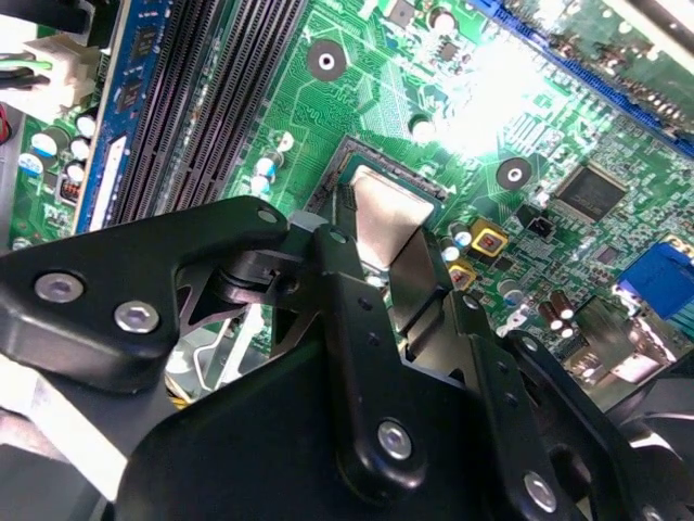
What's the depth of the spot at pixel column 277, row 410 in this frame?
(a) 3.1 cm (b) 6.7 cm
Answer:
b
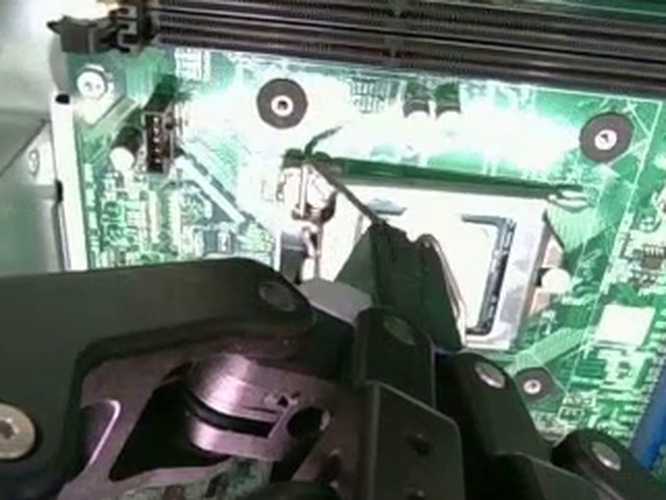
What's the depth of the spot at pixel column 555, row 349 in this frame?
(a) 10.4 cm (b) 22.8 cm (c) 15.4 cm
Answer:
b
